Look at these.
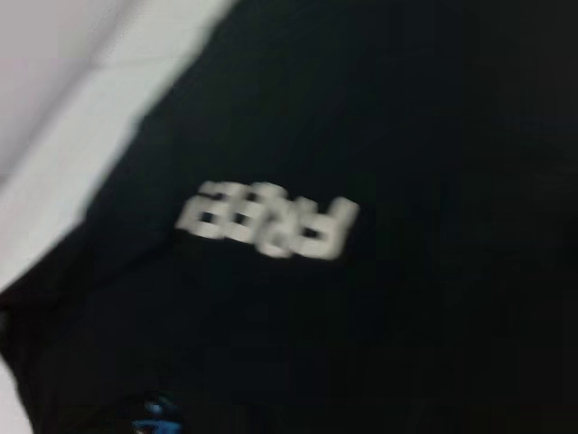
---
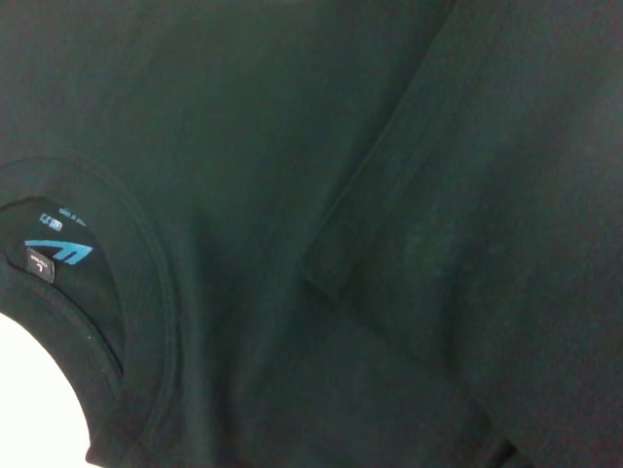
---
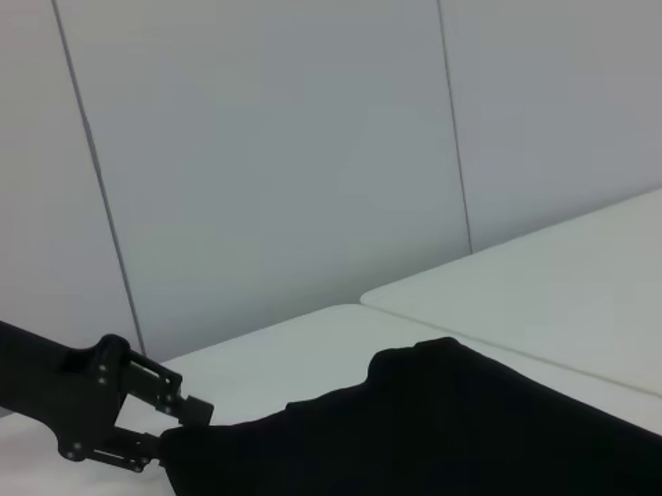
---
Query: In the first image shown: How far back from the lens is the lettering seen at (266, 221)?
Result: ~41 cm
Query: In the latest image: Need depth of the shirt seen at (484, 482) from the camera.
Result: ~46 cm
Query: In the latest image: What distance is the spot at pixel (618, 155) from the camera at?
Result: ~103 cm
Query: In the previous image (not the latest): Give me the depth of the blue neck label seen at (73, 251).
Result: ~29 cm
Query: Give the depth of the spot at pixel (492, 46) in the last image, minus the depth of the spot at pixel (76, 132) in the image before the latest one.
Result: 63 cm
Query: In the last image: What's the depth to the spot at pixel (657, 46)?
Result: ~102 cm
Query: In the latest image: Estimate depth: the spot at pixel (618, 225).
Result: ~94 cm
